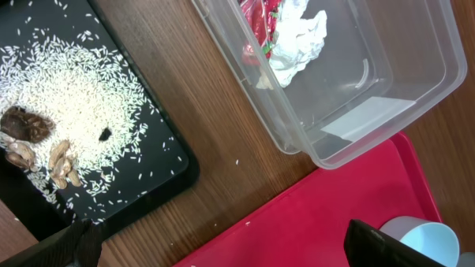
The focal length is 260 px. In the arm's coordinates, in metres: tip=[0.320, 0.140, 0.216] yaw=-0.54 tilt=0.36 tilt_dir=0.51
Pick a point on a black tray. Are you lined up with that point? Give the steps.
Black tray: at (44, 219)
Spot straight below the gripper: (187, 144)
Offset right in the picture ≈ -0.167 m
Offset up in the picture ≈ -0.085 m
Picture right, in the arm's axes = (cos(yaw), sin(yaw)) = (cos(-0.54), sin(-0.54)) = (0.858, -0.514)
Picture up, in the arm's axes = (-sin(yaw), cos(yaw)) = (0.514, 0.858)
Move = offset right * picture right + offset up * picture up = -0.167 * (0.858, -0.514) + (-0.085) * (0.514, 0.858) = (-0.187, 0.013) m
Goal = tip + move = (0.320, 0.140) + (-0.187, 0.013) = (0.133, 0.153) m
Distance to move = sqrt((-0.187)^2 + 0.013^2) = 0.187 m
Lined up (within 0.02 m)? 0.187 >= 0.02, so no
